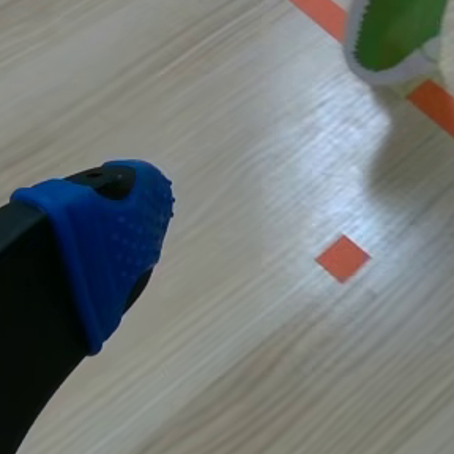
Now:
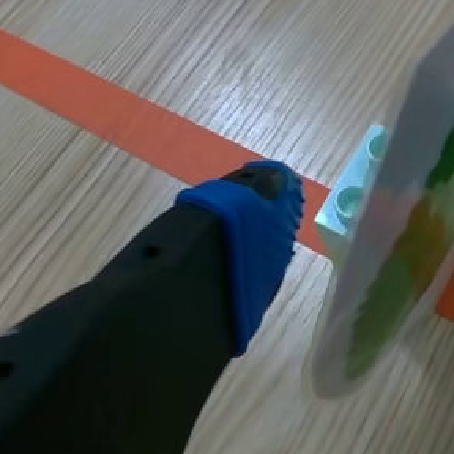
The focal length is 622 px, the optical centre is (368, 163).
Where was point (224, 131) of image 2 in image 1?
[335, 0]
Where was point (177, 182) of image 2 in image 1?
[303, 17]
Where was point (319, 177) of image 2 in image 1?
hidden
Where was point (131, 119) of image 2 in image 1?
out of view
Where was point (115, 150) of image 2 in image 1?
out of view
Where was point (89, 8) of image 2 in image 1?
out of view
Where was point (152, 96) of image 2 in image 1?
out of view
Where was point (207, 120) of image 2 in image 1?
out of view
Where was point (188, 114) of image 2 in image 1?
out of view
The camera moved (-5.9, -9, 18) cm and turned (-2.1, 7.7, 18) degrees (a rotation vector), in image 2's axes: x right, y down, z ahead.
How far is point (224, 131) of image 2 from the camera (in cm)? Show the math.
Match in image 1: (335, 0)
Lens distortion: small
Corrected for the turn = (335, 0) rotated by (2.1, -7.7, -18) degrees = (196, 4)
Disparity in y = 4 - 131 = -127 px
Pixels from centre = 4 - 163 = -159 px
Depth = (focal length * move down - pixels from centre * move ahead) / disparity = (622 * (-9) - (-159) * 18) / (-127) = (-5598 - (-2862)) / (-127) = -2736 / (-127) = 21.5 cm
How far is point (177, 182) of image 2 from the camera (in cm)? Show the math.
Match in image 1: (303, 17)
Lens distortion: small
Corrected for the turn = (303, 17) rotated by (2.1, -7.7, -18) degrees = (169, 30)
Disparity in y = 30 - 182 = -152 px
Pixels from centre = 30 - 163 = -133 px
Depth = (focal length * move down - pixels from centre * move ahead) / disparity = (622 * (-9) - (-133) * 18) / (-152) = (-5598 - (-2394)) / (-152) = -3204 / (-152) = 21.1 cm
